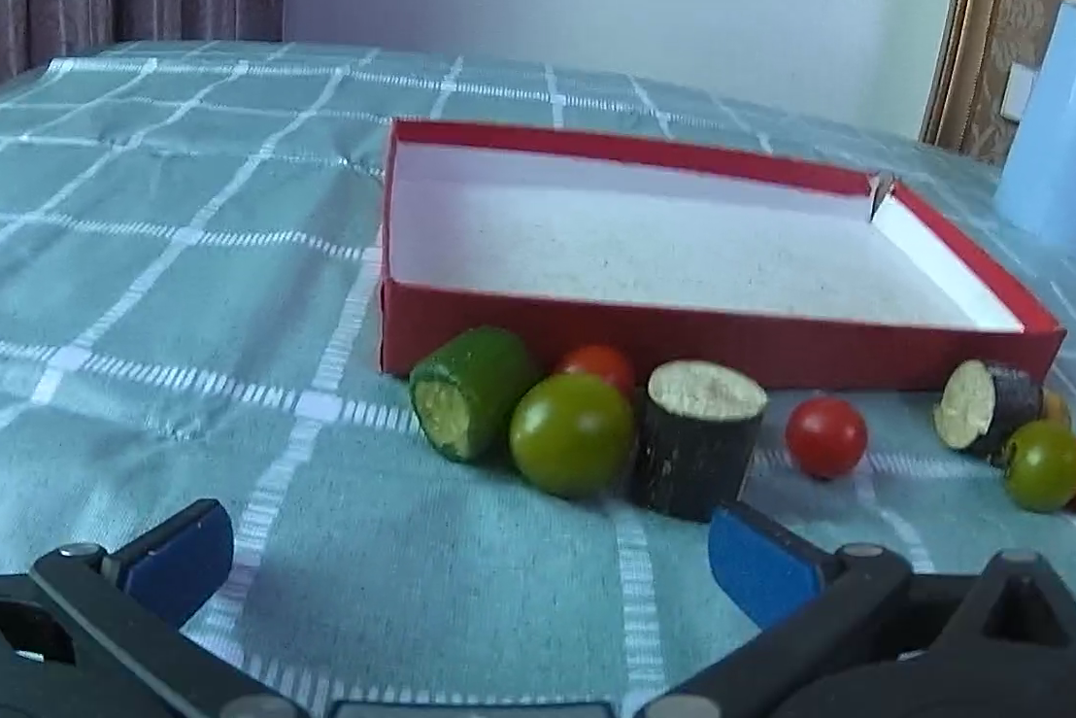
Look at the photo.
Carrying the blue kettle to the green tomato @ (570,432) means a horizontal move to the left in the frame.
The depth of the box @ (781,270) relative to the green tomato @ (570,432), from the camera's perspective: farther.
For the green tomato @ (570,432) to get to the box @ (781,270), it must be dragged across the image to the right.
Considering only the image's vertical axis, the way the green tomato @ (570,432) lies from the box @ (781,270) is down.
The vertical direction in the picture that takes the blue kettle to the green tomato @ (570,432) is down.
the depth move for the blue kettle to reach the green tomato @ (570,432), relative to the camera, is closer
